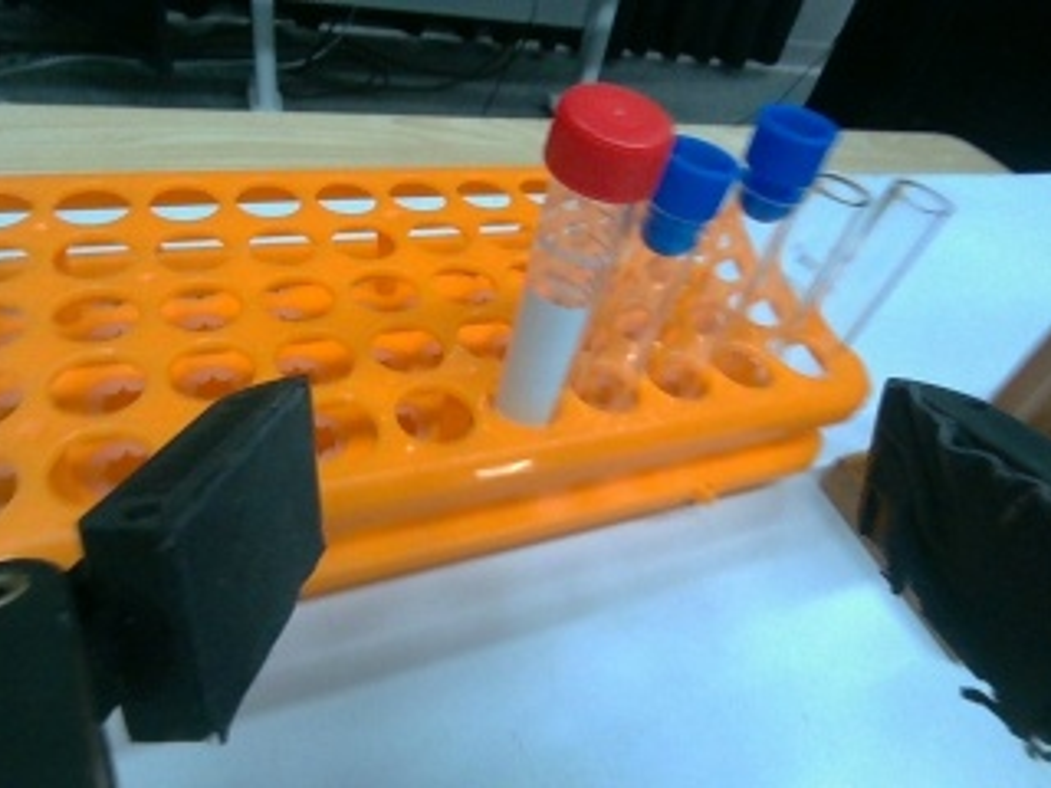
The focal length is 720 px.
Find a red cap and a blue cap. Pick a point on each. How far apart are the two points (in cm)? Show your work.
Red cap: pixel (609, 139), depth ≈ 11.4 cm
Blue cap: pixel (701, 169), depth ≈ 13.4 cm
Gap in the image plane ≈ 2.0 cm
Depth gap = 13.4 - 11.4 = 2.0 cm
Straight-line distance = sqrt(gap in the image plane^2 + depth gap^2) = sqrt(2.0^2 + 2.0^2) = 2.8 cm
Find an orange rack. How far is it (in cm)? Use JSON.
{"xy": [87, 300], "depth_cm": 16.9}
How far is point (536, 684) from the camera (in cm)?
17.4
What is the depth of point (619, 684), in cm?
17.8
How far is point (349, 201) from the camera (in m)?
0.233
